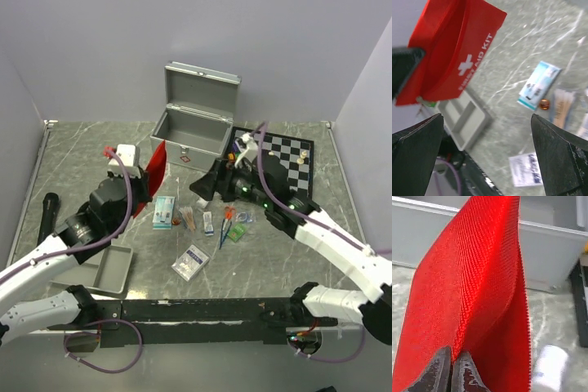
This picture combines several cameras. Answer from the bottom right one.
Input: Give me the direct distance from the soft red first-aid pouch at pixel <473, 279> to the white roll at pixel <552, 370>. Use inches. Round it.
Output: Approximately 12 in.
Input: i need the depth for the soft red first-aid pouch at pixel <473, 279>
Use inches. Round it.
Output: Approximately 6 in.
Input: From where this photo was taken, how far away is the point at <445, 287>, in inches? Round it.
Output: Approximately 7 in.
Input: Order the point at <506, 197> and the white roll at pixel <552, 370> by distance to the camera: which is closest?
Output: The point at <506, 197>.
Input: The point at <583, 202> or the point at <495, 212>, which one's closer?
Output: The point at <495, 212>.
